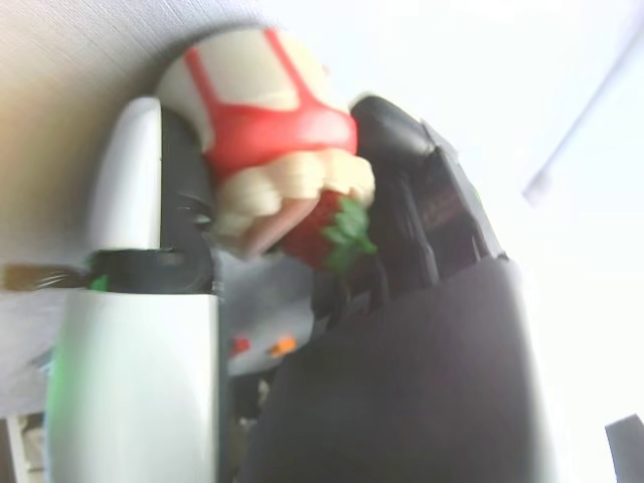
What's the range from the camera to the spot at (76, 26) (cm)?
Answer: About 8.1 cm
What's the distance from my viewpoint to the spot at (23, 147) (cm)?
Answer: About 9.9 cm
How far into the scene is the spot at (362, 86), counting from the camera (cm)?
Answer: About 14.4 cm
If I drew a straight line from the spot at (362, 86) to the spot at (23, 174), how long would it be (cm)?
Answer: About 12.9 cm
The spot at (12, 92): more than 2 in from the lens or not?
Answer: Yes
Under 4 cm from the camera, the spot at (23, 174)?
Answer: No
